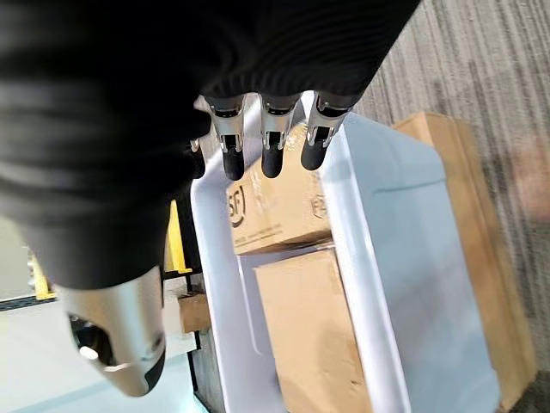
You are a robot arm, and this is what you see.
Taking depth into account, the point at 326,68 and the point at 140,329 are 8.4 cm apart.
The z-distance from the camera to the point at 326,68 is 7.2 cm.
From where the picture was taken, the point at 499,320 is about 39.3 cm away.
